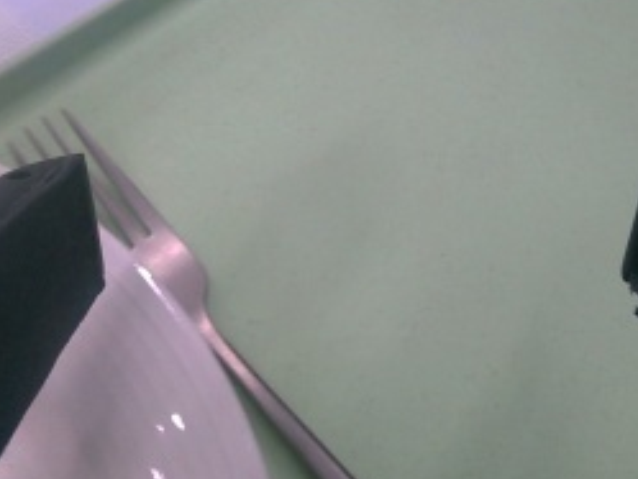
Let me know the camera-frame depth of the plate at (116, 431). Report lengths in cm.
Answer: Depth: 11.4 centimeters.
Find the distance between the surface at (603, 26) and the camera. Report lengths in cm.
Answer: Depth: 22.1 centimeters.
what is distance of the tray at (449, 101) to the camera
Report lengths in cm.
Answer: About 19.0 centimeters from the camera.
